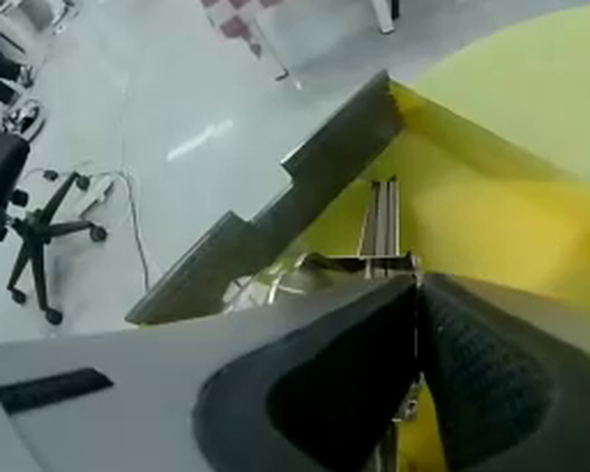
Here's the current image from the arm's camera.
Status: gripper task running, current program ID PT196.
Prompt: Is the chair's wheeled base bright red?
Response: No, it's black.

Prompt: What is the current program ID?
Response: The current program ID is PT196.

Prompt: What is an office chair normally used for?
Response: Sitting at a desk

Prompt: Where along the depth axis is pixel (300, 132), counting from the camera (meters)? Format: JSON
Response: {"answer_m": 1.30}

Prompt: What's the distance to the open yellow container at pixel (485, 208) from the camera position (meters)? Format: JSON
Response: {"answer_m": 0.18}

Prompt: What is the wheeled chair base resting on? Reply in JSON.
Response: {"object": "wheeled chair base", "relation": "on", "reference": "floor"}

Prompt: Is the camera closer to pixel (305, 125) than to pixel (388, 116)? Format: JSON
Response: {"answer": false}

